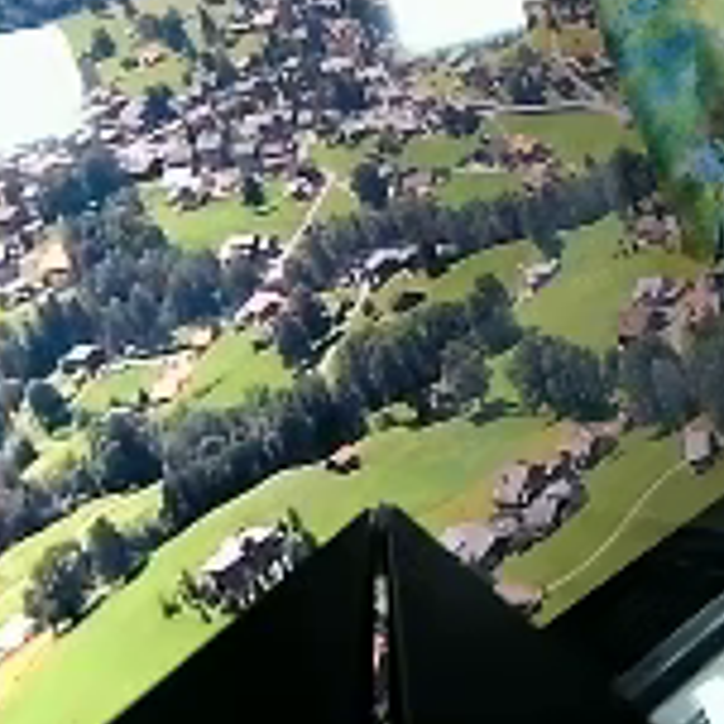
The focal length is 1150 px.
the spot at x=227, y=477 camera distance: 43 centimeters.
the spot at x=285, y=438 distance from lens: 44 centimeters.
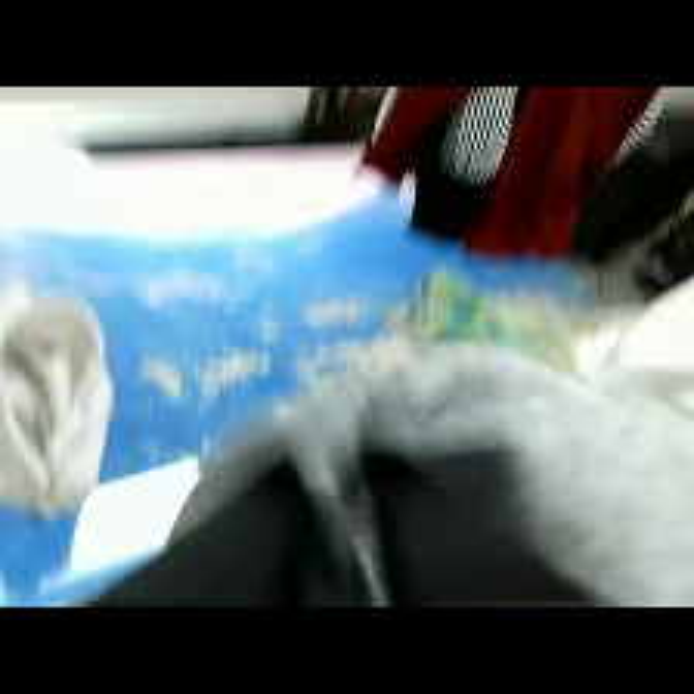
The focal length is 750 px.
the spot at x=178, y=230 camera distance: 91 centimeters.
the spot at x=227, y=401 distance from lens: 78 centimeters.
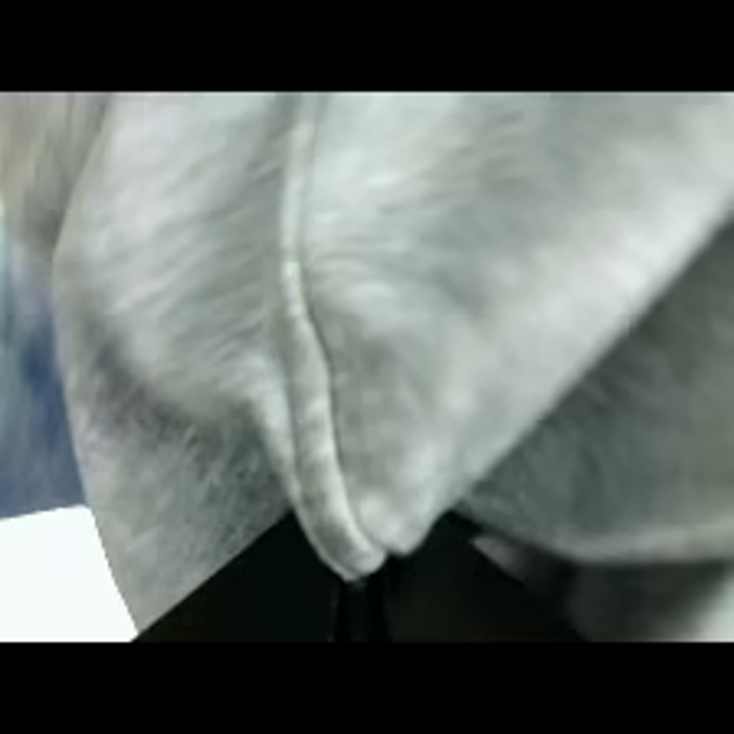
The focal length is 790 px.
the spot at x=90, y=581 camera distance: 22 centimeters.
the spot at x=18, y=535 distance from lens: 21 centimeters.
